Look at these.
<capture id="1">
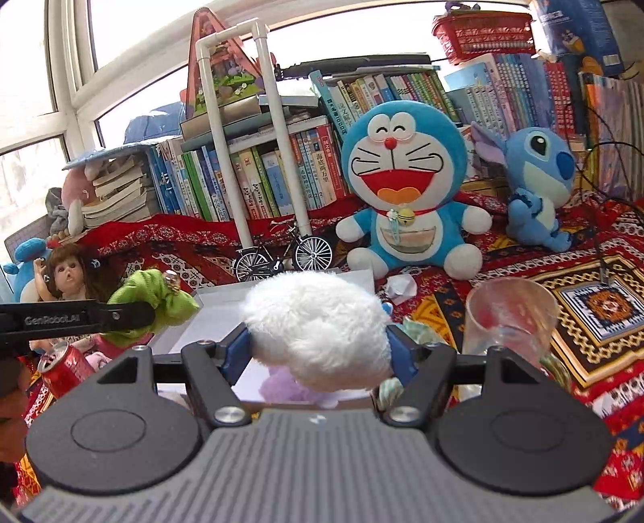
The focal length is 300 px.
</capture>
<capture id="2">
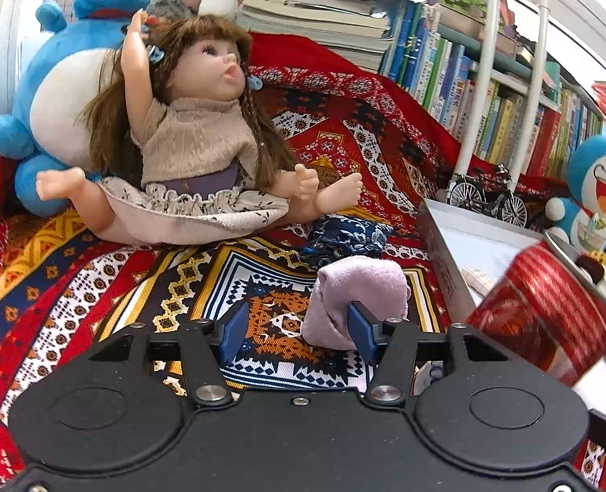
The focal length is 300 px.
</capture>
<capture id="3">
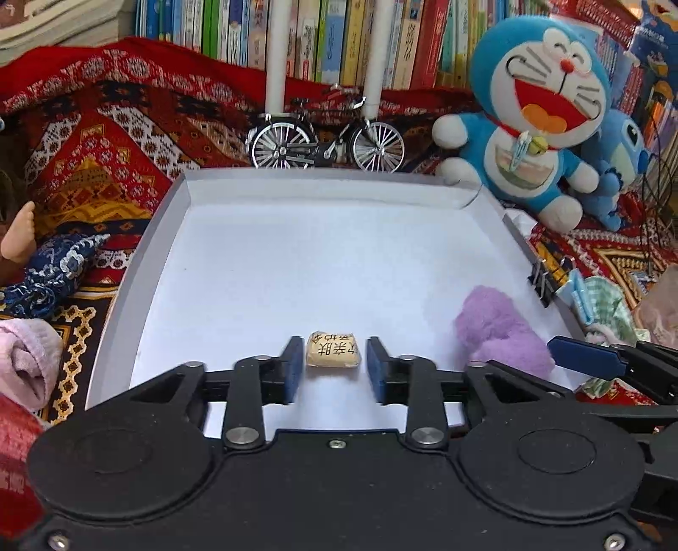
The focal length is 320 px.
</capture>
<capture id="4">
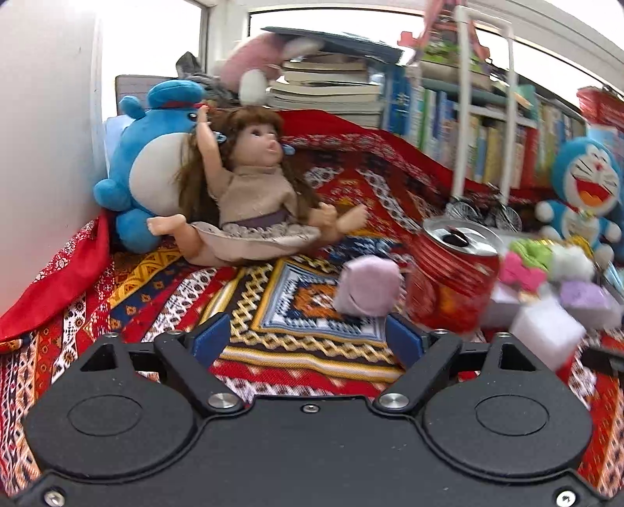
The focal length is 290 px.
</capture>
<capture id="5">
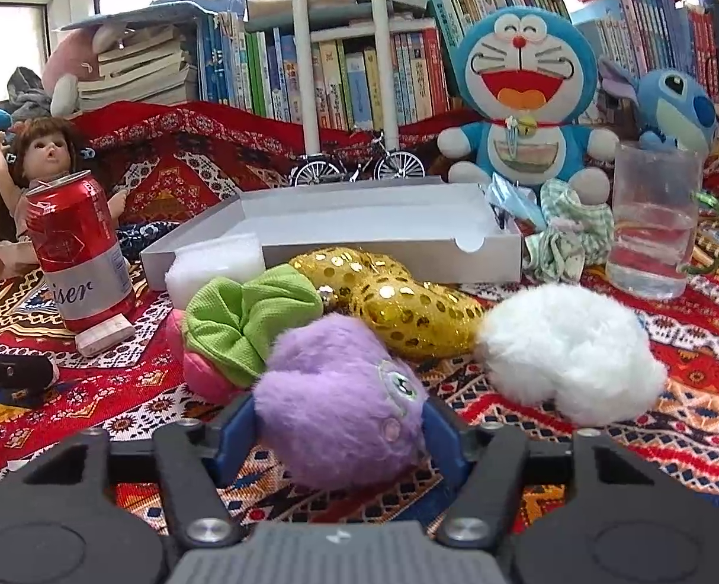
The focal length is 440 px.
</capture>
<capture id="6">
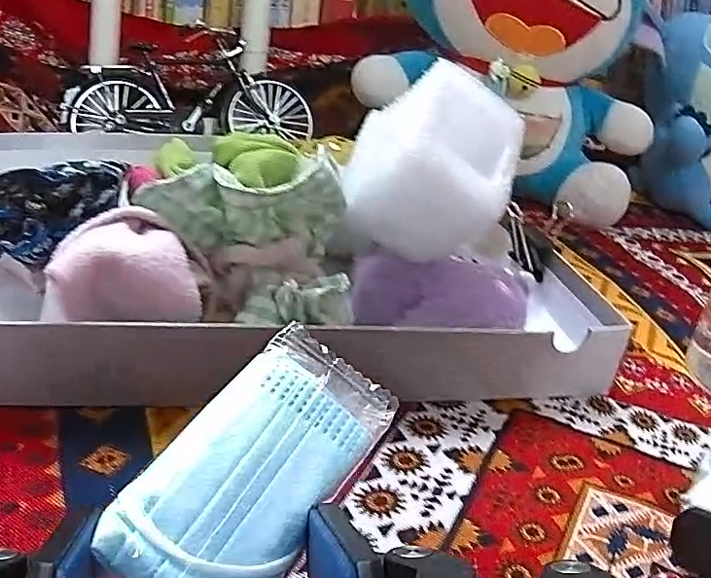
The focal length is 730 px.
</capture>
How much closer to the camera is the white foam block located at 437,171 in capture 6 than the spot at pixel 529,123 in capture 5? 7.1 inches.
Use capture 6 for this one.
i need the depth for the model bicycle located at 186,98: Approx. 19.4 inches.
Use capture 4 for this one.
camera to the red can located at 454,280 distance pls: Approx. 6.3 inches.
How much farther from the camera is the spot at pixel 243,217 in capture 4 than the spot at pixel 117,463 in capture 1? 12.0 inches.
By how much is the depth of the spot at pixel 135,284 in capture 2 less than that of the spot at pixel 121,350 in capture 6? 1.7 inches.
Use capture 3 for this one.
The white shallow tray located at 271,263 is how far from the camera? Approx. 9.1 inches.
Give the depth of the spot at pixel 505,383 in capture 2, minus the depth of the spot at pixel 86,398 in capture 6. -7.0 inches.
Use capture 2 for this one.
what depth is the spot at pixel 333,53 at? Approx. 11.7 inches.
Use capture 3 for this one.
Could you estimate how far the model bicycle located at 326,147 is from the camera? Approx. 12.5 inches.
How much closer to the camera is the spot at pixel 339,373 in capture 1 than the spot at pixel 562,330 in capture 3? 2.8 inches.
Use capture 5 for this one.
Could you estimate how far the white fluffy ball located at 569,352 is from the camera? Approx. 6.8 inches.
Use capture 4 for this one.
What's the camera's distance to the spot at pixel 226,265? Approx. 13.3 inches.
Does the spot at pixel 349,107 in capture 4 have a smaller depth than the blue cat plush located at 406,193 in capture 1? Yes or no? No.
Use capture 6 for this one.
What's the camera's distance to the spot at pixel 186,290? Approx. 9.3 inches.
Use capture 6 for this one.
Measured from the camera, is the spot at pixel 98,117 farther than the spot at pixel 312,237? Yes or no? Yes.
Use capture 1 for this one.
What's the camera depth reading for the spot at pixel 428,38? Approx. 20.2 inches.
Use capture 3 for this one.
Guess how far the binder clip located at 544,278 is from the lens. Approx. 8.2 inches.
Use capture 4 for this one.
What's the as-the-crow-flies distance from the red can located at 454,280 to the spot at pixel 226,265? Approx. 10.1 inches.
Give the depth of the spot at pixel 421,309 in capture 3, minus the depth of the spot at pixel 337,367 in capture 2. 1.9 inches.
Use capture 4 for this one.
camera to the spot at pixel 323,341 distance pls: Approx. 9.6 inches.
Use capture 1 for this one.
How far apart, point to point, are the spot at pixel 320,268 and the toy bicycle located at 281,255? Approx. 2.9 inches.
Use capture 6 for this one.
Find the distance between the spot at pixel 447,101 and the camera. Approx. 11.0 inches.
